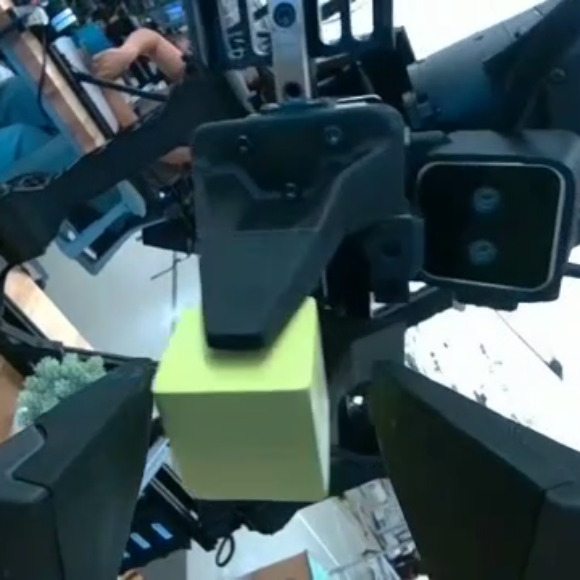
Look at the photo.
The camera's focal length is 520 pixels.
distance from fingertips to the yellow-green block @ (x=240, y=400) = 0.7in
